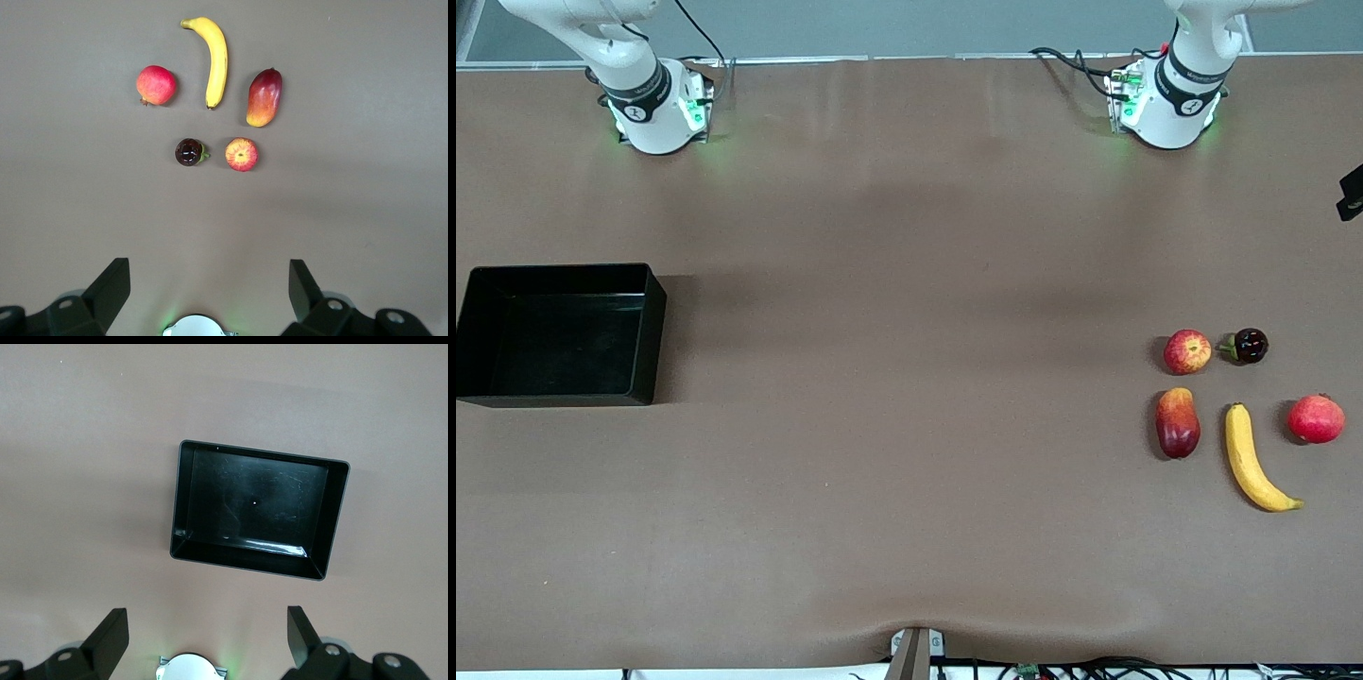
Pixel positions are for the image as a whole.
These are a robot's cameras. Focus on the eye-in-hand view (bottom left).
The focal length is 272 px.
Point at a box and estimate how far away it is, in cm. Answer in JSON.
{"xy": [260, 452], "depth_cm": 53.5}
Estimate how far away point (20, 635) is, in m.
0.758
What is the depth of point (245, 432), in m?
0.596
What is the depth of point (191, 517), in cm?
64.4
